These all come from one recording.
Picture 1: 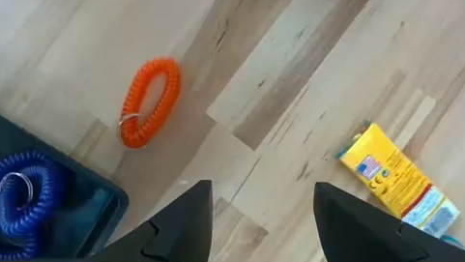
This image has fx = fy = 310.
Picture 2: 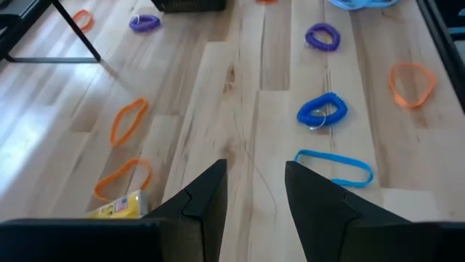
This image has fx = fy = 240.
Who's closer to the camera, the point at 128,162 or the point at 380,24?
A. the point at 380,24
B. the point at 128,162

B. the point at 128,162

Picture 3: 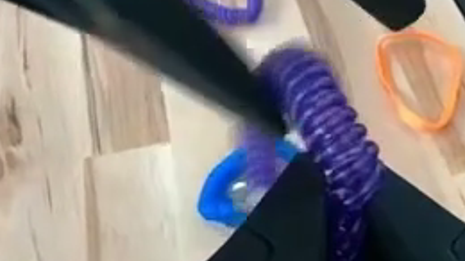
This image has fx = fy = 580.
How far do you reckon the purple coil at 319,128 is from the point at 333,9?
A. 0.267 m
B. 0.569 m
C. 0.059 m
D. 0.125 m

A. 0.267 m

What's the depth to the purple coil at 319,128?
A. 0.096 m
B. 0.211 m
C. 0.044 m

A. 0.096 m

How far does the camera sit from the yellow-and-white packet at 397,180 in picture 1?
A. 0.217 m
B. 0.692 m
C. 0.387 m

A. 0.217 m

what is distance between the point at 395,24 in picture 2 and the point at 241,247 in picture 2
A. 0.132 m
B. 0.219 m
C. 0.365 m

C. 0.365 m

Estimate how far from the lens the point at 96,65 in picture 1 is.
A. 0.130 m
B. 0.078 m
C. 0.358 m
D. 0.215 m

D. 0.215 m

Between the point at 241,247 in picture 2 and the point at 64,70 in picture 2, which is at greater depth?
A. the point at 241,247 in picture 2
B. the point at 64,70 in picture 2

B. the point at 64,70 in picture 2

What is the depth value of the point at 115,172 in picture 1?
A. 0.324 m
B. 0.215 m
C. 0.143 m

B. 0.215 m

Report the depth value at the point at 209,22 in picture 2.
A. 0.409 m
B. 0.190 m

A. 0.409 m

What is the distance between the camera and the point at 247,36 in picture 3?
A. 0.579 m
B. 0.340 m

B. 0.340 m

